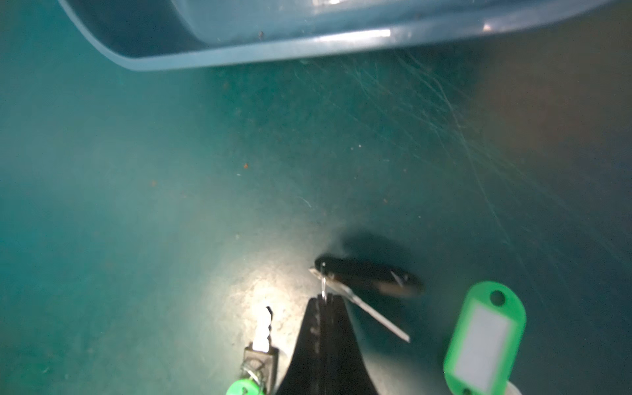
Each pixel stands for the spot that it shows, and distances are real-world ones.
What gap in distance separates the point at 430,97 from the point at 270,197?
3.90 inches

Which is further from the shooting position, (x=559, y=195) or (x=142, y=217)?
(x=142, y=217)

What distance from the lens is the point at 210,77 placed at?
5.80 inches

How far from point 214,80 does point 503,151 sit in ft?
0.55

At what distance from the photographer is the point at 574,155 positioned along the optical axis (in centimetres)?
9.8

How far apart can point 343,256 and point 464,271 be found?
55 millimetres

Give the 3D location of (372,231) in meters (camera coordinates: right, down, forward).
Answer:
(0.029, 0.019, 0.112)

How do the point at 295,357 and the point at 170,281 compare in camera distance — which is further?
the point at 170,281

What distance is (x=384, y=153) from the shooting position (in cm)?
11.6

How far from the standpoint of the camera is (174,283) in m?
0.14

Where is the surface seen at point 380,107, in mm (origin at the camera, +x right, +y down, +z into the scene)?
(36, -42, 119)

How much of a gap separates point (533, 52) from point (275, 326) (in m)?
0.18

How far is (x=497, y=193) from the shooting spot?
0.10 m

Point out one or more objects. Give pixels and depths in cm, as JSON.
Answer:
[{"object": "black-tagged key", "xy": [369, 276], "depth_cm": 10.4}, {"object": "green tag", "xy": [486, 338], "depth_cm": 9.4}]

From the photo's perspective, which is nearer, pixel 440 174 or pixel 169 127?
pixel 440 174

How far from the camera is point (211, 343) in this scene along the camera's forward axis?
12.5cm

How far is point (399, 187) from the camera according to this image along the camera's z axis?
112 millimetres

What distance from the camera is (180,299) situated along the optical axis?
0.13 meters
